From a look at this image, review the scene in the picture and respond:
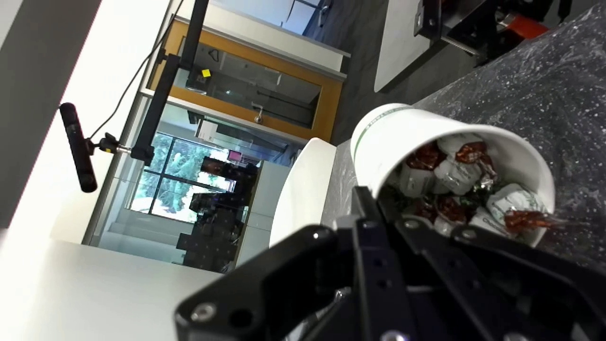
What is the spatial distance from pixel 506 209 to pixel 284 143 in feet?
12.340

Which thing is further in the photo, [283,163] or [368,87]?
[283,163]

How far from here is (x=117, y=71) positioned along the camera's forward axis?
3092 mm

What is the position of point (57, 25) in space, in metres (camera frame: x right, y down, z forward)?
(-1.254, -0.736, 1.758)

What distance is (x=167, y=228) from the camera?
3982mm

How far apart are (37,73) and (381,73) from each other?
1.867 m

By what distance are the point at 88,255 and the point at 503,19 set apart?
1.870m

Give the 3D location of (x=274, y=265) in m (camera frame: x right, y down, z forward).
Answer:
(-0.009, 0.028, 0.103)

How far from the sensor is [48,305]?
1.071 m

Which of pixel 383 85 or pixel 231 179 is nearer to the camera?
pixel 383 85

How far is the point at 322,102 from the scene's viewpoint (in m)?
3.812

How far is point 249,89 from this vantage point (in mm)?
3856

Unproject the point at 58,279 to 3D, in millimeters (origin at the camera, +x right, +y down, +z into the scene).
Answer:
(-919, 401, 1293)

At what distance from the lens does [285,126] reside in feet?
12.184

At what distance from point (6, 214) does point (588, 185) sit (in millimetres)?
2327

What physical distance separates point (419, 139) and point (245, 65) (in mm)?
3776

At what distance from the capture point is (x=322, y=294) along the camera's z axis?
4.84 inches

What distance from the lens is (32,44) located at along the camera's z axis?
162.7 cm

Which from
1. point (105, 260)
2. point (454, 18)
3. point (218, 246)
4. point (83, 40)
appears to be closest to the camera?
point (454, 18)

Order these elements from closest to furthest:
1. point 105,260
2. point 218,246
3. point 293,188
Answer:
1. point 293,188
2. point 105,260
3. point 218,246

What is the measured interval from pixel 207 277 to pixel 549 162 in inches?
70.29

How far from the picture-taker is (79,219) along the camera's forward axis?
3096 millimetres

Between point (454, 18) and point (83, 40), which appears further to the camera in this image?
point (83, 40)
